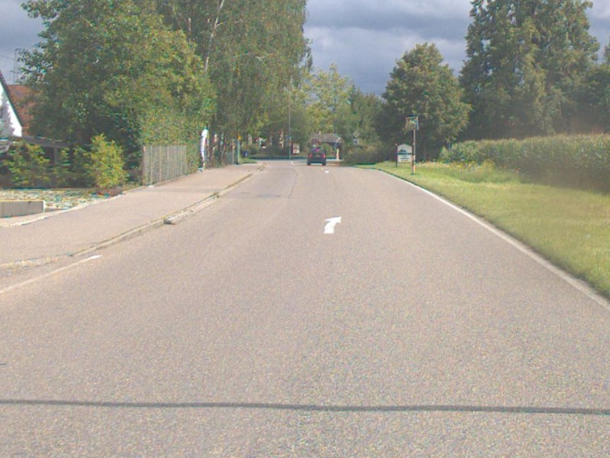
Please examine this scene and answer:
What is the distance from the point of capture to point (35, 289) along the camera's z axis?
1378cm

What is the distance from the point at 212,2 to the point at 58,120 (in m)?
25.3

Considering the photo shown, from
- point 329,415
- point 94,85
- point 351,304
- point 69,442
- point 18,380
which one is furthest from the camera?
point 94,85

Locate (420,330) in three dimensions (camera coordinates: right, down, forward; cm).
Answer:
(99, 83, 1048)

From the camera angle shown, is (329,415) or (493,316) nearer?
(329,415)

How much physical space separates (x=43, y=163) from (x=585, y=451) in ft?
112

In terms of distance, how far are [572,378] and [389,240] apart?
40.9 feet

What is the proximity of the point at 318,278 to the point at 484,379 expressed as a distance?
6.77 m

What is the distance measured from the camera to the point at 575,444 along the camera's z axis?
6.36 m

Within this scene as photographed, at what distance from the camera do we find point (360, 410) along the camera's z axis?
732cm

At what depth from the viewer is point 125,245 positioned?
19.9 meters

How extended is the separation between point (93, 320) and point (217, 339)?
1675 millimetres

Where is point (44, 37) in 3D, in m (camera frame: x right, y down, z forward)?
(-8.53, -6.04, 40.66)

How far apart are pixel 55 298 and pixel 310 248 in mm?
6459

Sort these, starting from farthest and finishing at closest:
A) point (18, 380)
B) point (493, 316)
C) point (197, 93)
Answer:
point (197, 93) → point (493, 316) → point (18, 380)

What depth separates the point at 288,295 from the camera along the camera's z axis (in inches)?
508

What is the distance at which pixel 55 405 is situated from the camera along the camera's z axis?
759cm

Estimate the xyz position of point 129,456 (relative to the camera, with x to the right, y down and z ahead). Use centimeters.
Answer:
(-88, 110, 638)

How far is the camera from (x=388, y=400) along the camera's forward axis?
758 centimetres

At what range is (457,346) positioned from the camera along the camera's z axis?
31.5ft

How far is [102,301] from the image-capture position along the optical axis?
12.6 meters

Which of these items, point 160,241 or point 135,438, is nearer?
point 135,438

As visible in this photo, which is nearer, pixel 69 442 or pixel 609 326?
pixel 69 442
